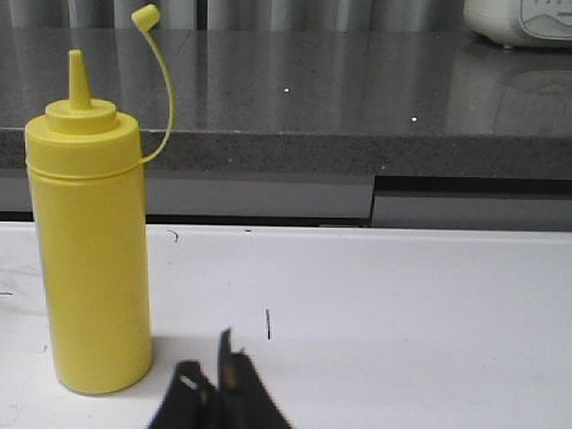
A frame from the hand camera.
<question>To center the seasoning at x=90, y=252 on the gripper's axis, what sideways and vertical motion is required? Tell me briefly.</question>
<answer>The gripper should go 0.07 metres left and 0.06 metres down.</answer>
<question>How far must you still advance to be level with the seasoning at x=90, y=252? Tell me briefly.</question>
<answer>Estimated 0.22 metres.</answer>
